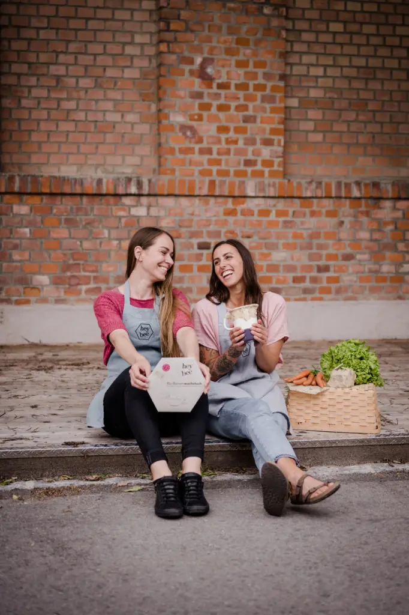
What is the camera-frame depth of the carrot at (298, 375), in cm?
368.8
